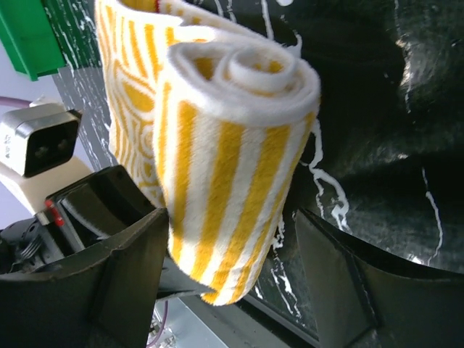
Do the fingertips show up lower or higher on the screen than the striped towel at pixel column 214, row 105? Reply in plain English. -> The fingertips are lower in the photo.
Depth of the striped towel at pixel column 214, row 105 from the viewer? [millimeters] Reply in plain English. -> The picture puts the striped towel at a depth of 94 millimeters.
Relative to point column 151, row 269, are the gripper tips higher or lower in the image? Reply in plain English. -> In the image, the gripper tips appear higher than point column 151, row 269.
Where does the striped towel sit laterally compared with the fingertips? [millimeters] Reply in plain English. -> The off-center distance of the striped towel from the gripper centerline is 5 millimeters to the left.
